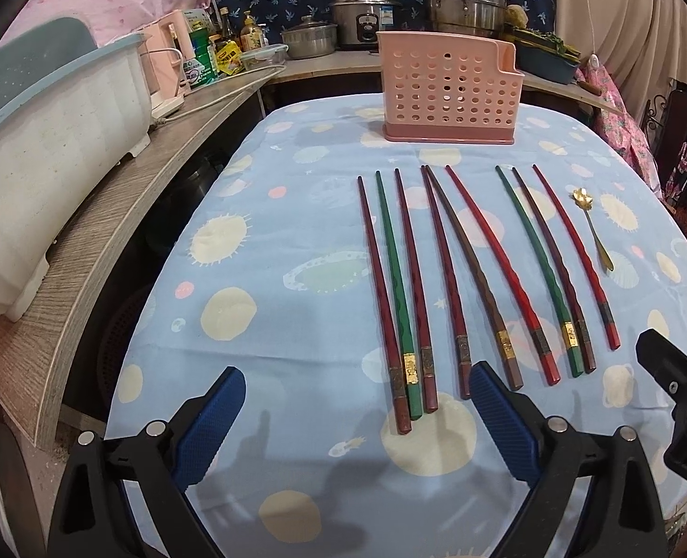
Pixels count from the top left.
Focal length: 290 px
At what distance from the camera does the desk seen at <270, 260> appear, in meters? about 0.233m
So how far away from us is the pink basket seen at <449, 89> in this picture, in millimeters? about 273mm
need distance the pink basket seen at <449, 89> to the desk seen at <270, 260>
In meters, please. about 0.283m
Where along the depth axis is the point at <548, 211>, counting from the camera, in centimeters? about 23.2cm
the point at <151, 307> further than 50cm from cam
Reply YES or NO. NO
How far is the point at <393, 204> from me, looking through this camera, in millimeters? about 258mm
